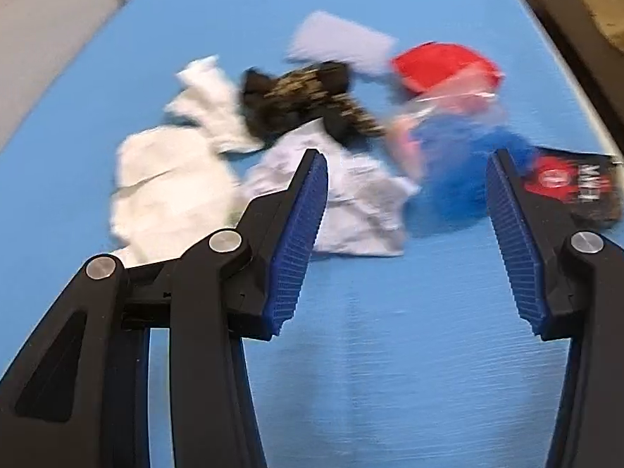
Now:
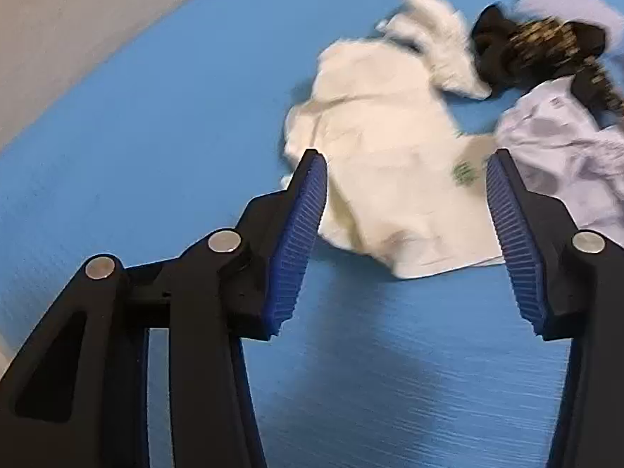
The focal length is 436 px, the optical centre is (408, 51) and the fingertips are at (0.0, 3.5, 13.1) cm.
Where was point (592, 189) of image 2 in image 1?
[338, 214]
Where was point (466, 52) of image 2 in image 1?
[237, 114]
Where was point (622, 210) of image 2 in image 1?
[372, 224]
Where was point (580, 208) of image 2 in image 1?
[329, 232]
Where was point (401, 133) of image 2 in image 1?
[194, 196]
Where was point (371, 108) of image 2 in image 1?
[166, 182]
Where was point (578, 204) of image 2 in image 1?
[328, 229]
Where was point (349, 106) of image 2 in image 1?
[149, 185]
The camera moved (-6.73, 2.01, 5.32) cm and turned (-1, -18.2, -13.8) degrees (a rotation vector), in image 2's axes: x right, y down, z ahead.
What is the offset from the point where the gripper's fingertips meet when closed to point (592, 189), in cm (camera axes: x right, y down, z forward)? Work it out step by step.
In image 1: (338, 214)
Lens distortion: too large to triangulate
Estimated depth: about 16.9 cm
Right of the camera: about 7.9 cm
Down from the camera: about 6.0 cm
Offset = (right, down, depth) - fingertips = (7.9, 6.0, 16.9) - (0.0, 3.5, 13.1) = (7.9, 2.5, 3.8) cm
Would closing now pinch that exact spot? no
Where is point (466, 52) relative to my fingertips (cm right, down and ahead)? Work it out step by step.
In image 1: (237, 114)
Lens distortion: too large to triangulate
Estimated depth: about 26.2 cm
Right of the camera = (x - centre x) * depth / focal length = (466 - 408) * 26.2 / 436 = 3.5 cm
Down from the camera = (y - centre y) * depth / focal length = (52 - 51) * 26.2 / 436 = 0.1 cm
Offset = (right, down, depth) - fingertips = (3.5, 0.1, 26.2) - (0.0, 3.5, 13.1) = (3.5, -3.4, 13.1) cm
Would closing now pinch that exact spot? no
